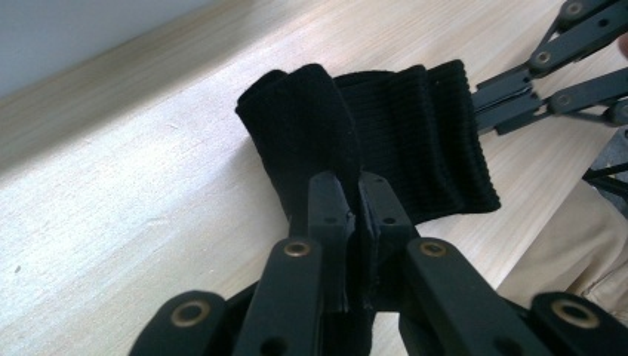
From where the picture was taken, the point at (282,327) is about 5cm away.
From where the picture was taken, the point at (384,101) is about 14cm away.
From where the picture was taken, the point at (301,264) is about 6cm away.
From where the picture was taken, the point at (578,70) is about 25cm away.
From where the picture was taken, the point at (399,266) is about 8cm away.
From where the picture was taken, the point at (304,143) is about 10cm away.
